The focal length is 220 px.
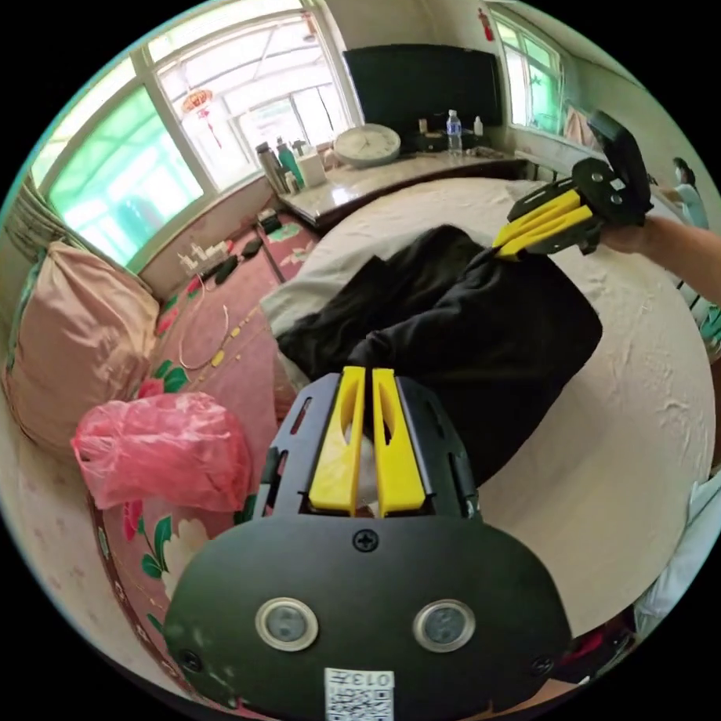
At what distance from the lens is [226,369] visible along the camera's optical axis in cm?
55.0

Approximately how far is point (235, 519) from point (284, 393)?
31.6 cm

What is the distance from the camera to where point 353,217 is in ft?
2.02

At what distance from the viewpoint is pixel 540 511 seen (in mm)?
180

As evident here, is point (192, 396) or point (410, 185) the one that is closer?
point (192, 396)

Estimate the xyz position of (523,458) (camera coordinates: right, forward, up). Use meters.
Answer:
(0.210, 0.221, -0.126)

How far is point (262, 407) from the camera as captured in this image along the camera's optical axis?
45.9cm

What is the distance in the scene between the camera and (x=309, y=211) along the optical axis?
0.66 meters

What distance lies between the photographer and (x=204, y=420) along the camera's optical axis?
37.0cm

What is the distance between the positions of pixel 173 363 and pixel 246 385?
0.46m

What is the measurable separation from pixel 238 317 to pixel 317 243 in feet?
1.23

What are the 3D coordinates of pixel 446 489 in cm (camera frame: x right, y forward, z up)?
(2.8, 6.1, -4.2)

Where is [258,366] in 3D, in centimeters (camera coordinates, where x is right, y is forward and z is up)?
(-25.5, 51.8, -1.3)

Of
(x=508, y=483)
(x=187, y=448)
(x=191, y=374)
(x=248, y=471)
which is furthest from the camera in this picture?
(x=191, y=374)

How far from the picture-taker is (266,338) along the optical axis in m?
0.56

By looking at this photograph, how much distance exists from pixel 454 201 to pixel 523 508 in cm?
77.9

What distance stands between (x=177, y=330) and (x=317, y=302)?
2.925 feet

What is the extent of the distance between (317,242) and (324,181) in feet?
1.35

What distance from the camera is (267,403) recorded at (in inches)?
18.13

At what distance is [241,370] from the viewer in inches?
20.82

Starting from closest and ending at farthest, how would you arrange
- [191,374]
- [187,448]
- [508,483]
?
[508,483], [187,448], [191,374]

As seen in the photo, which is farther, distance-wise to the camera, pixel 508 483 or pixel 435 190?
pixel 435 190

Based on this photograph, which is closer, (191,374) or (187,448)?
(187,448)
